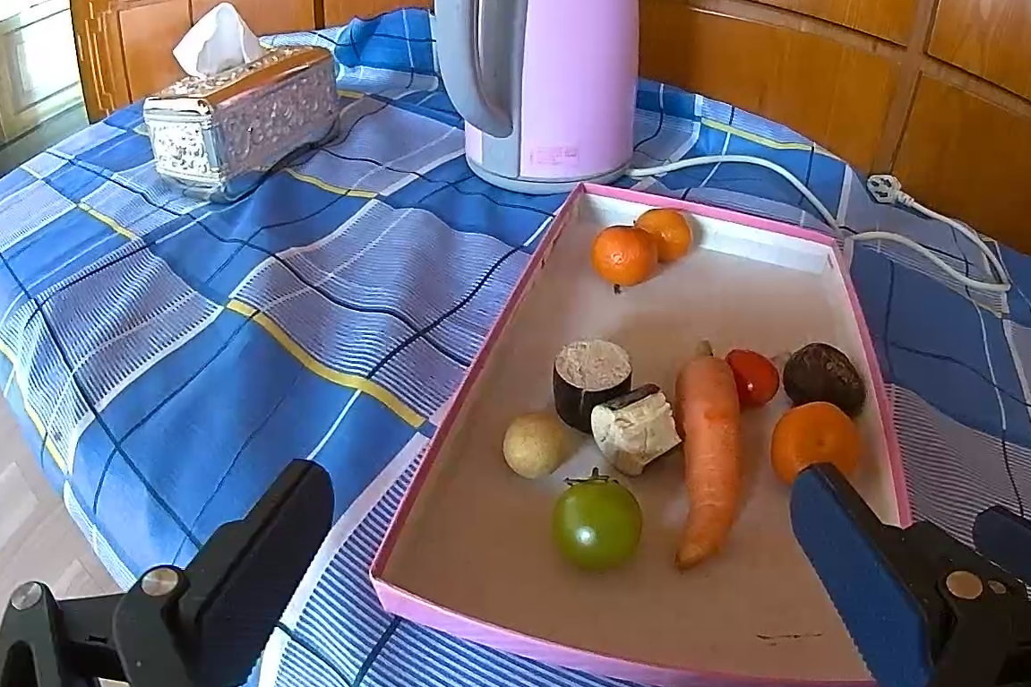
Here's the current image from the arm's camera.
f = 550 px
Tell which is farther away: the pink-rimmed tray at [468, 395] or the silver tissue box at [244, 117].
The farther one is the silver tissue box.
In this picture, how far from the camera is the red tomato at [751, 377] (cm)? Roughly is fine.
25 cm or so.
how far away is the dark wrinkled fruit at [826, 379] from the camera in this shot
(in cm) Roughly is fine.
It's roughly 25 cm from the lens.
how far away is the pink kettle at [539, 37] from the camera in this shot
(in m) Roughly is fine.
Maybe 0.35 m.
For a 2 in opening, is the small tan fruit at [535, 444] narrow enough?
Yep.
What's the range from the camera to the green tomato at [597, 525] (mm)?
The depth is 173 mm.
